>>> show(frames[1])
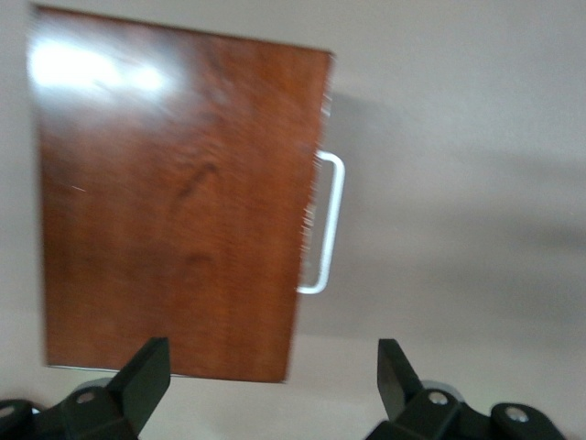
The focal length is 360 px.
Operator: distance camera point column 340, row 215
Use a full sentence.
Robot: Measured from the camera, point column 340, row 215 is 22.3 inches away.
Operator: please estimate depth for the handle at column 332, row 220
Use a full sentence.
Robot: Along the camera's viewing axis, the handle at column 332, row 220 is 22.4 inches out.
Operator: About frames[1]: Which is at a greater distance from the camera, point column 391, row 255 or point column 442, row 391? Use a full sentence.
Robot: Checking point column 391, row 255 against point column 442, row 391, the farther from the camera turns out to be point column 391, row 255.
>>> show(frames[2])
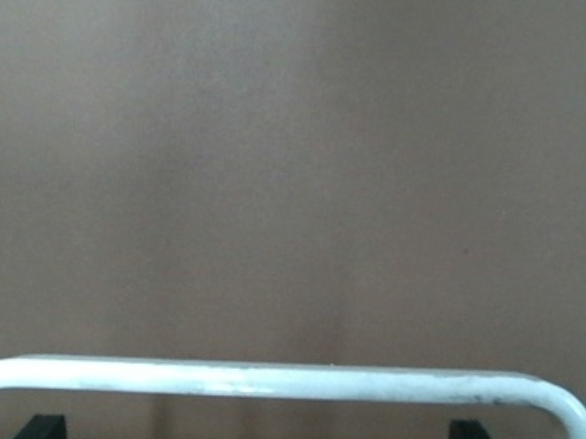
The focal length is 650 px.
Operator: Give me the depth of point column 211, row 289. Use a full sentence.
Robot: Point column 211, row 289 is at a depth of 11.7 inches.
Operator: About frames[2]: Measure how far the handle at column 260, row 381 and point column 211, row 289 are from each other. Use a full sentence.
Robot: distance from the handle at column 260, row 381 to point column 211, row 289 is roughly 5.2 inches
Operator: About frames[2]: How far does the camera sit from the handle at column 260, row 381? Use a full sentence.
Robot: From where the picture was taken, the handle at column 260, row 381 is about 6.7 inches away.
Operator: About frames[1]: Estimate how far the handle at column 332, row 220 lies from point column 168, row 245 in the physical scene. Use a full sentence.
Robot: Between point column 168, row 245 and the handle at column 332, row 220, the distance is 11.4 inches.
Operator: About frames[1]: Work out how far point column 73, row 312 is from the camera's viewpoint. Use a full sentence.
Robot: The distance between the lens and point column 73, row 312 is 14.0 inches.
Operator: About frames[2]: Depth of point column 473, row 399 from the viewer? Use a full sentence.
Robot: The camera is separated from point column 473, row 399 by 6.7 inches.
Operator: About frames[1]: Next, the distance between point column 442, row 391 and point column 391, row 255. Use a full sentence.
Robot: The straight-line distance between point column 442, row 391 and point column 391, row 255 is 19.5 inches.
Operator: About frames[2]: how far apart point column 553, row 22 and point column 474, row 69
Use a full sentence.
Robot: Point column 474, row 69 lies at a distance from point column 553, row 22 of about 1.6 inches.
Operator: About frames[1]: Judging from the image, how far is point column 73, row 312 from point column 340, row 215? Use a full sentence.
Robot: Measured in 3D, the distance from point column 73, row 312 to point column 340, row 215 is 14.9 inches.
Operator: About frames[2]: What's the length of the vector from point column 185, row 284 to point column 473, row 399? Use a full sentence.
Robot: The real-world distance between point column 185, row 284 and point column 473, row 399 is approximately 6.4 inches.
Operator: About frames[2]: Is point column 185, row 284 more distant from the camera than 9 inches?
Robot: yes
